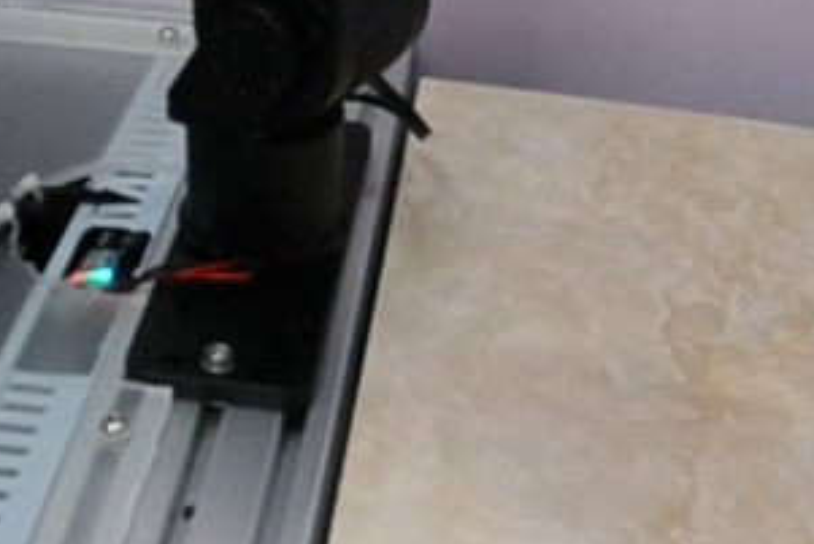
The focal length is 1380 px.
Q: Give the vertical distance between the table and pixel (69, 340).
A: 0.0 centimetres
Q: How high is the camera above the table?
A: 33.0 centimetres
